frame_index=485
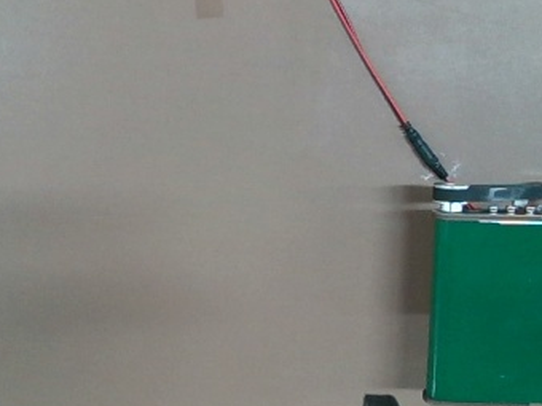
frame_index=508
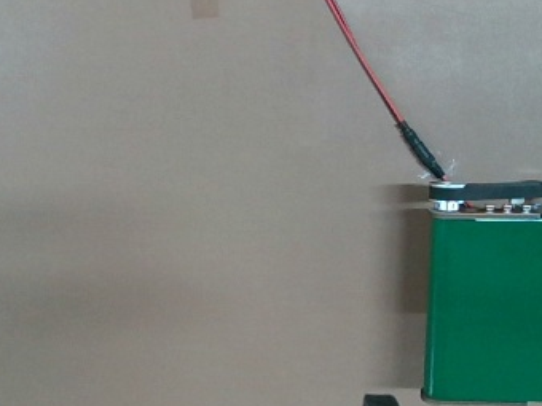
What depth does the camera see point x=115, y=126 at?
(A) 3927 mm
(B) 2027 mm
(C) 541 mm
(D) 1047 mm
(C)
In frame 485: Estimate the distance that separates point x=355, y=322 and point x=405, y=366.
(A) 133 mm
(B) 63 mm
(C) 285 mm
(B)
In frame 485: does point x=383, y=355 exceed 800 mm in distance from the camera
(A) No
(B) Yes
(A)
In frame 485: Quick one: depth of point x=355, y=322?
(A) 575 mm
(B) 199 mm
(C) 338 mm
(A)
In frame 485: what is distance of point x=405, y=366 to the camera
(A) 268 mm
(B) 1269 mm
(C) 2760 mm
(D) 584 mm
(D)
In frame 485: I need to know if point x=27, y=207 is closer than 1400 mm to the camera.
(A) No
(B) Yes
(B)
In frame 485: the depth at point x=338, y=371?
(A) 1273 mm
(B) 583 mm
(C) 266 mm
(B)
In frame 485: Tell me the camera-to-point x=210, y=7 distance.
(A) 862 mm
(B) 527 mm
(B)
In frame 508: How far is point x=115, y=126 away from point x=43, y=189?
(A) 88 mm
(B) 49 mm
(A)
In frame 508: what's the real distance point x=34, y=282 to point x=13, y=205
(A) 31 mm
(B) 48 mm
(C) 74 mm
(C)
